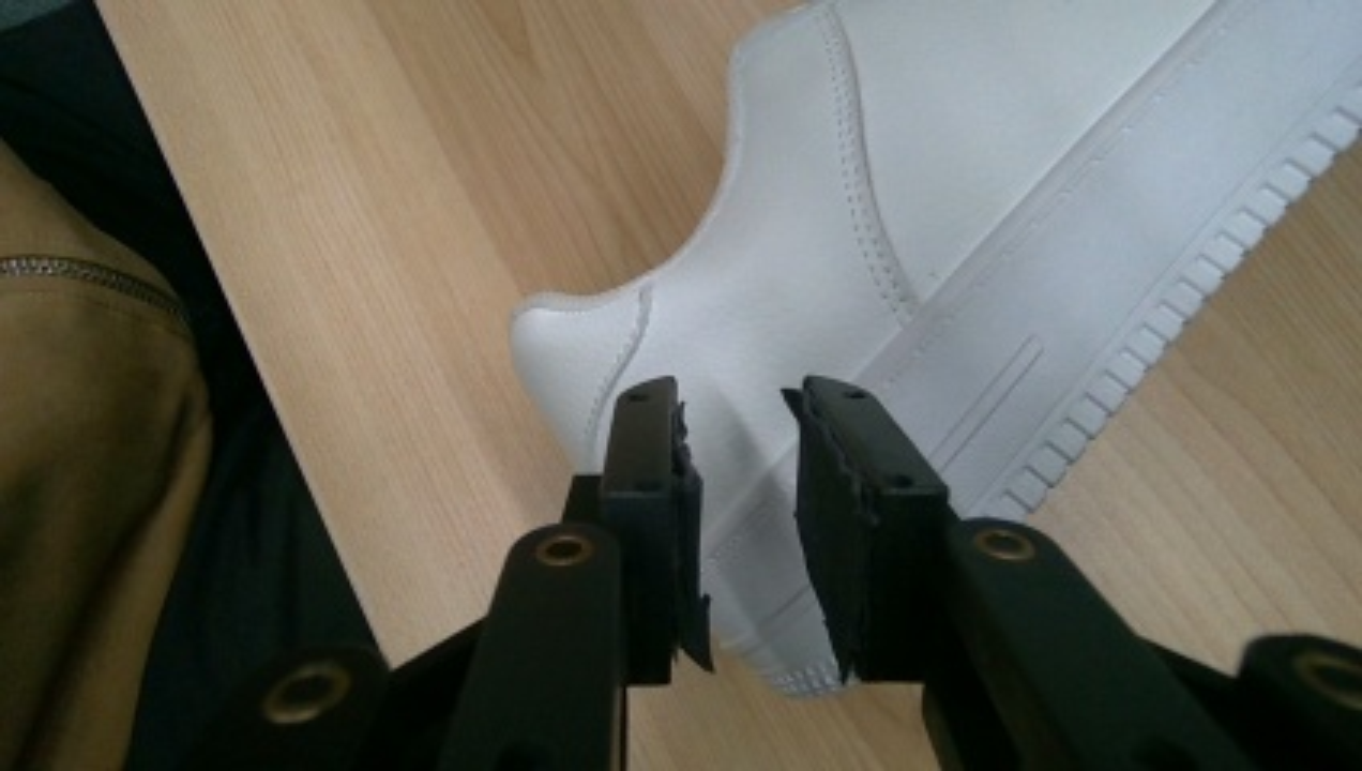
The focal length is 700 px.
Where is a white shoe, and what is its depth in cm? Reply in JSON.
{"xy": [1013, 171], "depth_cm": 12.0}
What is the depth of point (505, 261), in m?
0.216
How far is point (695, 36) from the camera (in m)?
0.229
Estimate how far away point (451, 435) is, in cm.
20.5
